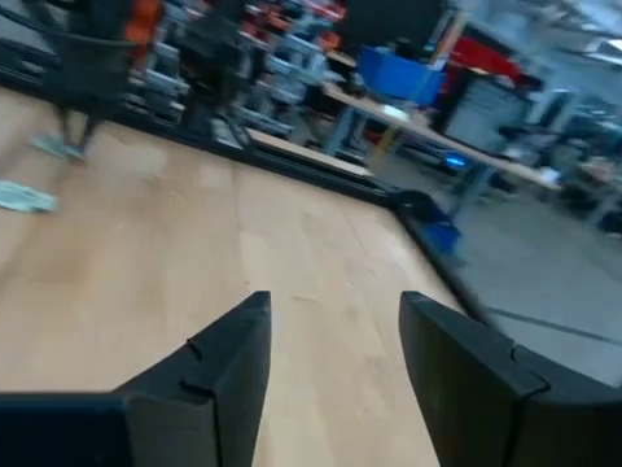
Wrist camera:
> What is the Euclidean distance between the point at (372, 284) and the point at (140, 326) in mm?
roughly 284 millimetres
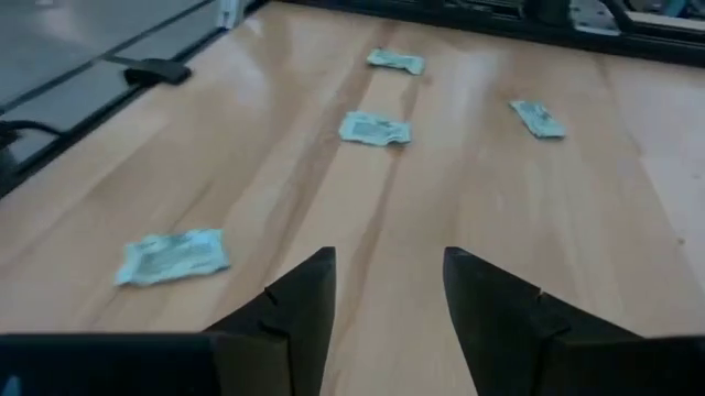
> What is the Euclidean distance between the point at (275, 59) and the point at (181, 50) in mm?
roughly 97 millimetres
